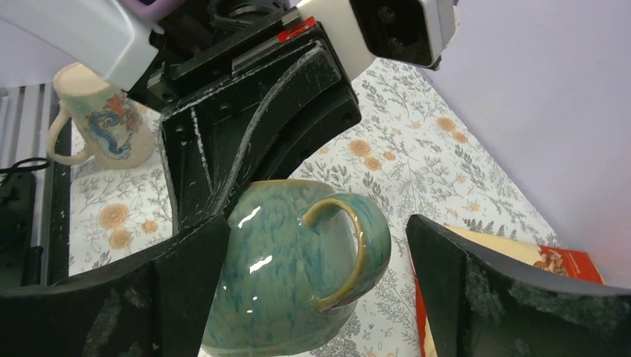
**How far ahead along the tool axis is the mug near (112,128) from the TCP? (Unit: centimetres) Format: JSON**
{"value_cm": 26.0}

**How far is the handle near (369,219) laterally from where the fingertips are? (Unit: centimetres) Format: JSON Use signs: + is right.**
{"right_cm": 2.2}

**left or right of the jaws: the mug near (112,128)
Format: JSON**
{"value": "left"}

